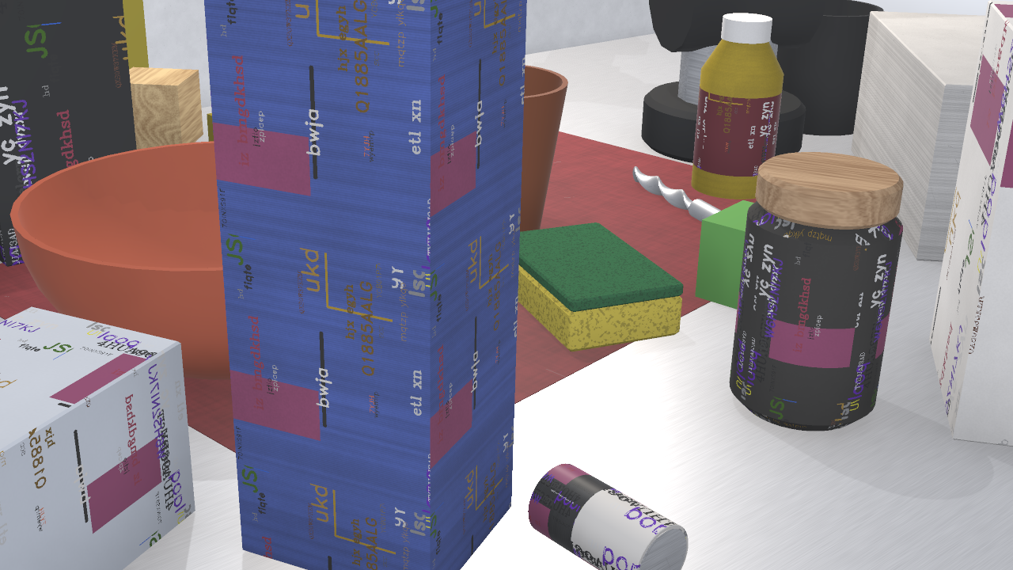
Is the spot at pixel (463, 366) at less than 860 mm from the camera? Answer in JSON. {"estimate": true}
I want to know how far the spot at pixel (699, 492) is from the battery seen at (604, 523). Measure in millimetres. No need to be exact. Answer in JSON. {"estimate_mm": 73}
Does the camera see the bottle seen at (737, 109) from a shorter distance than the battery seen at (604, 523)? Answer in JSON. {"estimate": false}
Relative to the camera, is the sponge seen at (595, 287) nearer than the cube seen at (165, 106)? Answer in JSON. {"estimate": true}
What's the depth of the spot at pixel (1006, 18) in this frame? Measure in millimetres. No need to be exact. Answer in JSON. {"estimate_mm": 486}
